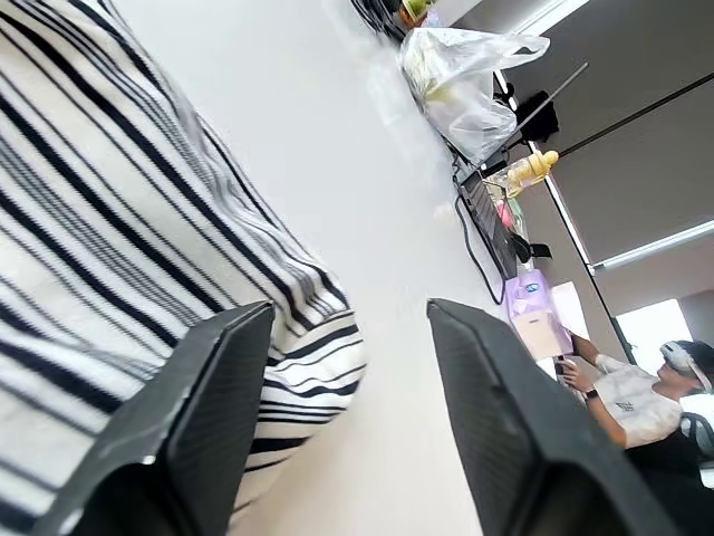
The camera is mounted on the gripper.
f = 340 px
The spot at (449, 53) lies at roughly 61.7 cm from the camera.
The vector from the spot at (449, 53) to the spot at (158, 213) has a length of 68.5 cm.
Between the spot at (522, 278) and the spot at (158, 213), the one closer to the camera is the spot at (158, 213).
